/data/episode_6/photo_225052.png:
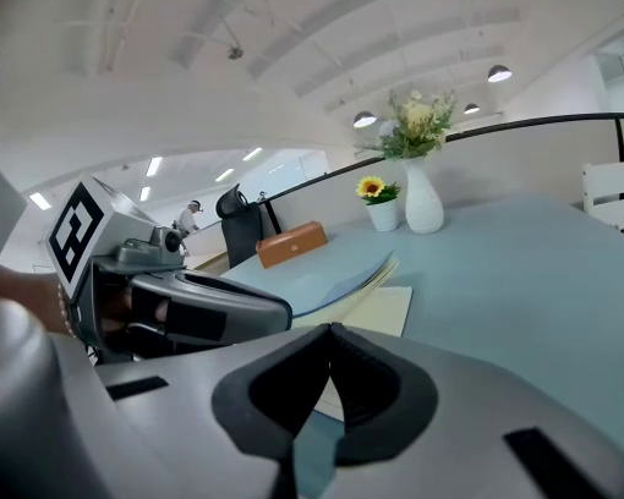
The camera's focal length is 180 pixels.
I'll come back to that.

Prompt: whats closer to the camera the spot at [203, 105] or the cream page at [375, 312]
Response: The cream page at [375, 312].

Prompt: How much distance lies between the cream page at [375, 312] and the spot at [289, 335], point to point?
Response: Approximately 187 mm.

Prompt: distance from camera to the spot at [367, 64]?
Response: Approximately 2763 mm.

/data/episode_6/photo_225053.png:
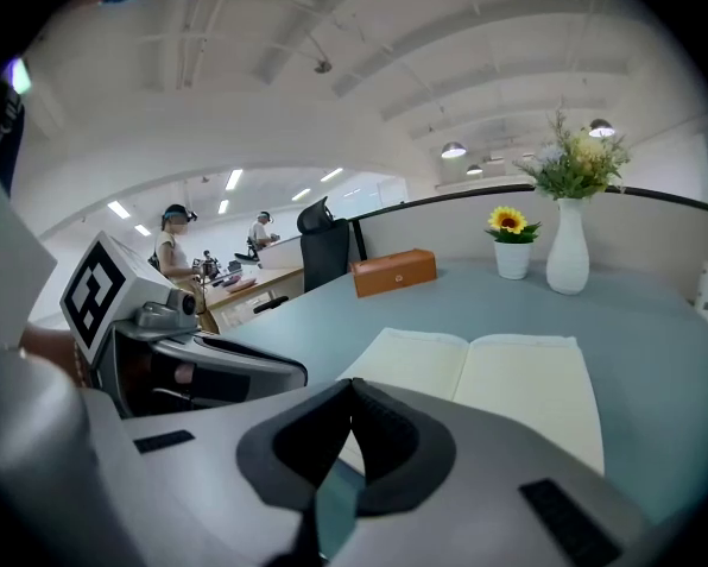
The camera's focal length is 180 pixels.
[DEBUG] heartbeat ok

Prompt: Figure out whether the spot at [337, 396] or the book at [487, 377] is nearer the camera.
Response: The spot at [337, 396].

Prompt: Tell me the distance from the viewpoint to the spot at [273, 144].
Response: Approximately 2124 mm.

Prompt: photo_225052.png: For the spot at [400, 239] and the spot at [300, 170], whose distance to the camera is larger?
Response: The spot at [300, 170].

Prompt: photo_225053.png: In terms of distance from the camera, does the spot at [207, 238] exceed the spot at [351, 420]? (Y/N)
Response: Y.

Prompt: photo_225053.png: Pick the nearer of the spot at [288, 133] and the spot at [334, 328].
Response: The spot at [334, 328].

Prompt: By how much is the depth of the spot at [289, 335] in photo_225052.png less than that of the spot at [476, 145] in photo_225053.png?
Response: 3651 mm.

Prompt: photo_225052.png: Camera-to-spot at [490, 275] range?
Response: Approximately 206 mm.

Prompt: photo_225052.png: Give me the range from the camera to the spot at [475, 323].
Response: Approximately 160 mm.

